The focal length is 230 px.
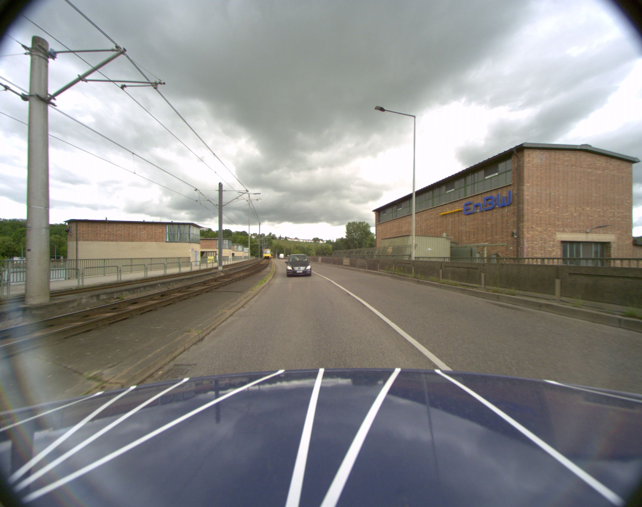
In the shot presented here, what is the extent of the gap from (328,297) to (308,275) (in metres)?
6.72

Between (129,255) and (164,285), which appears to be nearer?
(164,285)

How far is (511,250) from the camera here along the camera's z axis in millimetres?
16198

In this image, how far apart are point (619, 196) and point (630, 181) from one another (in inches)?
69.8

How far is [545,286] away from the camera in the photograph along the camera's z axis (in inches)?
227

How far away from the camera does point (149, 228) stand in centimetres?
2740

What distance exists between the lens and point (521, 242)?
15576 mm

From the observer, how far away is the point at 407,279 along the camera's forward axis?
11.8m

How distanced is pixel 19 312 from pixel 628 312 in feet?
43.3

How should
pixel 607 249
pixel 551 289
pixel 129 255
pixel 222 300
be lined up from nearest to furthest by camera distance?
pixel 551 289
pixel 222 300
pixel 607 249
pixel 129 255

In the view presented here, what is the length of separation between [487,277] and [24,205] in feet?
43.0

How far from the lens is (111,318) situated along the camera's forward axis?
526 centimetres

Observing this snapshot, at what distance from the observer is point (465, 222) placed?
20160 millimetres

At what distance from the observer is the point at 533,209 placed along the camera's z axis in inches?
612

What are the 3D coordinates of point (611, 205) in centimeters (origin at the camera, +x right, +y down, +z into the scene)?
(2209, -389, 1722)

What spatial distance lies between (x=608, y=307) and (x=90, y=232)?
39.3 metres

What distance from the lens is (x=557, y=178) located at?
52.5ft

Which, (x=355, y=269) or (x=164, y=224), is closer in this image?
(x=355, y=269)

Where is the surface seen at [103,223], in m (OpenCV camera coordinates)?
(-25.61, -3.82, 26.37)

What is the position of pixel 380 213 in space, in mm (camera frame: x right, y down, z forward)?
(9447, -6832, 36442)

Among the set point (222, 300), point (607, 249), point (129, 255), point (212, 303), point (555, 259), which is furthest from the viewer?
point (129, 255)

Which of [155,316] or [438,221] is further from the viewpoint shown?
[438,221]

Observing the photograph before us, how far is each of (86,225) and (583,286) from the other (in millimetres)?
39336
